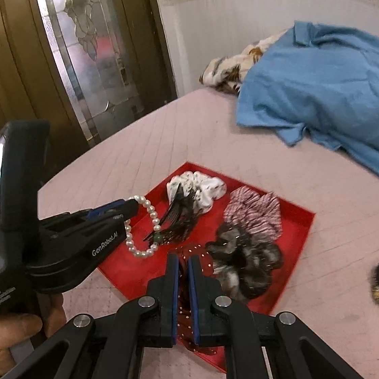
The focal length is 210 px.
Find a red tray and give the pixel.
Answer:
[302,240]

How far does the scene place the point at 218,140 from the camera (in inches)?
19.12

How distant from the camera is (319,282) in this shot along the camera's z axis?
21.4cm

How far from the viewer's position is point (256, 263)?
19.3cm

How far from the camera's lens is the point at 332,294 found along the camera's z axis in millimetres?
197

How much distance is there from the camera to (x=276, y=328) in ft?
0.185

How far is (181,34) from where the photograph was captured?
0.924 m

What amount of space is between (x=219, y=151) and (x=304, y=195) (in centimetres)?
20.7

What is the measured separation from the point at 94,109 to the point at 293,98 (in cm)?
80.9

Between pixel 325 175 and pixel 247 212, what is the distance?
0.224m

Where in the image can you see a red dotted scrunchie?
(183, 314)

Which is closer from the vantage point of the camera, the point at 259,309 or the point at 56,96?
the point at 259,309

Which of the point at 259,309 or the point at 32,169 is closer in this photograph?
the point at 32,169

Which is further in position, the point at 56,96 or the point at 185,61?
the point at 185,61

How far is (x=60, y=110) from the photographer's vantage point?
2.321 ft

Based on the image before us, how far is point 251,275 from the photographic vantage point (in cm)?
19.6

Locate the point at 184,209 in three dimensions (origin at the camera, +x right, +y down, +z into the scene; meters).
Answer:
(-0.007, 0.027, 0.282)

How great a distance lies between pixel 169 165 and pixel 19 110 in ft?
2.222

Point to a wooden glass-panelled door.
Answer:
[65,56]

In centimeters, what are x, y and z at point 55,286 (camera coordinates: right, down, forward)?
(-7.2, 5.1, 8.6)
